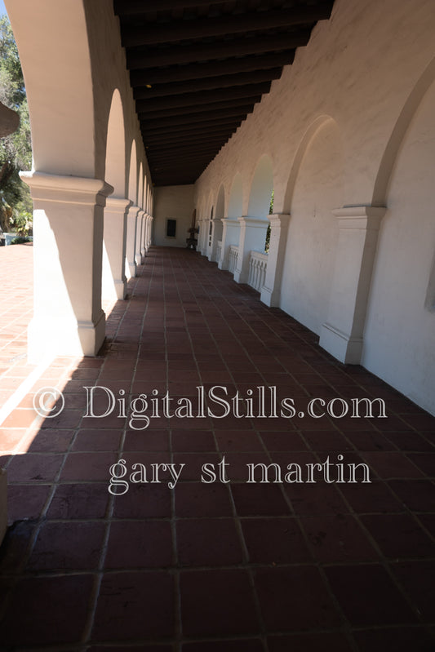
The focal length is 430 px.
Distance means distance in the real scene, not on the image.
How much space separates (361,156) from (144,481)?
469 cm

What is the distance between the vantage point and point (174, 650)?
5.63 feet

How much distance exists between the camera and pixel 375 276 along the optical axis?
212 inches

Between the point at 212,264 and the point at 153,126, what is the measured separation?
7364mm

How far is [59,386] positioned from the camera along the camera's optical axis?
4.11 m

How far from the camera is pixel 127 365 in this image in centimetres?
489

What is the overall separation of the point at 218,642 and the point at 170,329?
5120mm

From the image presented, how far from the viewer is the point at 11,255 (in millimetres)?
13656

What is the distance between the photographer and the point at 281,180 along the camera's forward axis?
8.85 metres

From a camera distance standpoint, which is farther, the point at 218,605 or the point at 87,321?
the point at 87,321

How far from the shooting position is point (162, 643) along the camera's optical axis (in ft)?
5.72

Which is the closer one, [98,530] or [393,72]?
[98,530]

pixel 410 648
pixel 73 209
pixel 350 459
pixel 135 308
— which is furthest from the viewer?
pixel 135 308

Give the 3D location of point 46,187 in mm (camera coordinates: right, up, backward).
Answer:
(-1785, 1445, -4473)

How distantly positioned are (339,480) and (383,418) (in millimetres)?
1323

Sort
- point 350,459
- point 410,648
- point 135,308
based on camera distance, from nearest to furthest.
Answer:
point 410,648
point 350,459
point 135,308

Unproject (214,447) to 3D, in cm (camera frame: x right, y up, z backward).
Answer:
(-3, -93, -329)

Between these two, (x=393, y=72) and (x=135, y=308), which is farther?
(x=135, y=308)

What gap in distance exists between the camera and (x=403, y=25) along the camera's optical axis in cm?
462

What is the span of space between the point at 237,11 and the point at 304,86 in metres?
1.91

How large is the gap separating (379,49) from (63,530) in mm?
5859

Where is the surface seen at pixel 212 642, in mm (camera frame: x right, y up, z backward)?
(-20, -1299, -1762)

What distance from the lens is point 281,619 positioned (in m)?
1.89
